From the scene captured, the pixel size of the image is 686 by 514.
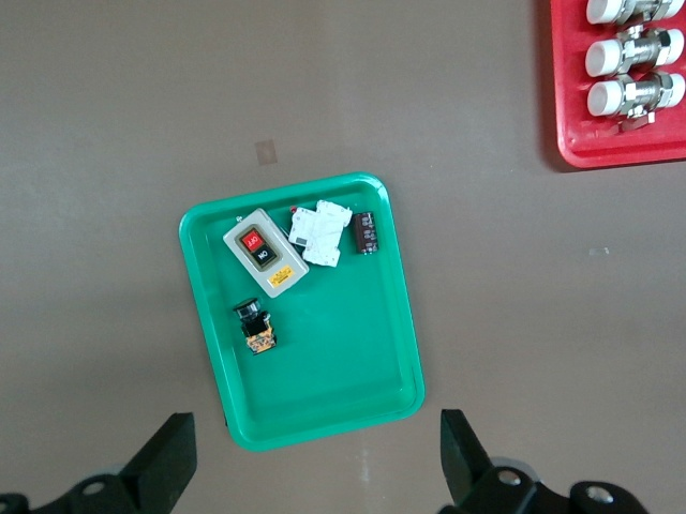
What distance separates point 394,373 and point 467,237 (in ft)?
0.692

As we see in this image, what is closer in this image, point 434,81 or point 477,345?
point 434,81

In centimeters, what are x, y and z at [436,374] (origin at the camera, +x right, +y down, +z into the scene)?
(12.6, 15.8, 58.2)

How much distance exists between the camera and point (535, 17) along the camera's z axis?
0.531 meters

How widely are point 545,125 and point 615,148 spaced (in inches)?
4.14

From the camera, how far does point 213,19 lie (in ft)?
1.651

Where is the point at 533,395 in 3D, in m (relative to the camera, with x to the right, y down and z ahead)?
(0.270, 0.194, 0.597)

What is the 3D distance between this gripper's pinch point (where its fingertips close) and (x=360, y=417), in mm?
420

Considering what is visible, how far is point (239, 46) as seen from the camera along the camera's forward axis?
509mm

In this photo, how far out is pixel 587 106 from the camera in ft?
1.797

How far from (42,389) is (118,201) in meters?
0.270

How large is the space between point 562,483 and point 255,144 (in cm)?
65.9

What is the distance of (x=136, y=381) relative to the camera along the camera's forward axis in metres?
0.552

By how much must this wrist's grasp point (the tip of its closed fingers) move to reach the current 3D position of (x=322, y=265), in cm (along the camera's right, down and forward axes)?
(-2.0, -5.8, 34.9)

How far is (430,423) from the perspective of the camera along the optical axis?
59.0 cm

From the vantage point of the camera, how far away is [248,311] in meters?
0.521

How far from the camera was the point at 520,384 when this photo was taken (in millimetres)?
594

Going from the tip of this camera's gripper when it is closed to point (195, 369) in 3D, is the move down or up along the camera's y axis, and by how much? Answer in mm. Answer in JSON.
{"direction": "down", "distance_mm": 84}

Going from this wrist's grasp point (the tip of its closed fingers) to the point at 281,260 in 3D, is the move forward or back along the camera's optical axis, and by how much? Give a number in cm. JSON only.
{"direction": "forward", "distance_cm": 32.8}

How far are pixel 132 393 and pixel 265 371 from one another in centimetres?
18.0

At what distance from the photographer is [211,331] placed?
1.702ft

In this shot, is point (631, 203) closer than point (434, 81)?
No

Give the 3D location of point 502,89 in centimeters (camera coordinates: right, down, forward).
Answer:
(20.3, -22.5, 53.9)

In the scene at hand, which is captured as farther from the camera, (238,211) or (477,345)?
(477,345)

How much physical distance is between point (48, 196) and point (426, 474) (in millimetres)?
631

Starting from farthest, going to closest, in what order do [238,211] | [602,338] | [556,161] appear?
[602,338] → [556,161] → [238,211]

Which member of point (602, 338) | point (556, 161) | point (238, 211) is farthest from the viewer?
point (602, 338)
